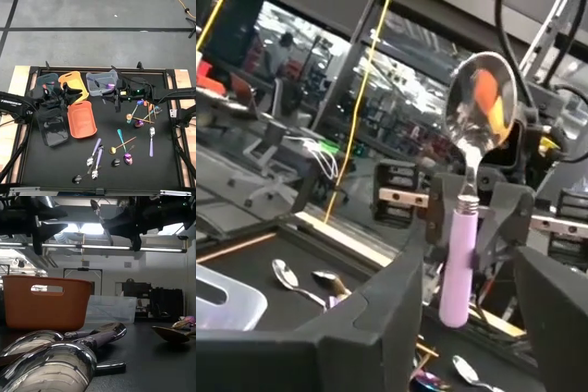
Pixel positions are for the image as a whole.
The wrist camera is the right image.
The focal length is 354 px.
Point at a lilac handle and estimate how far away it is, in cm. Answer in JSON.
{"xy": [459, 256], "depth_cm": 20.3}
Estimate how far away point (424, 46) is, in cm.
333.8
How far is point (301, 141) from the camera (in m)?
2.057
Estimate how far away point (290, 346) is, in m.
0.035
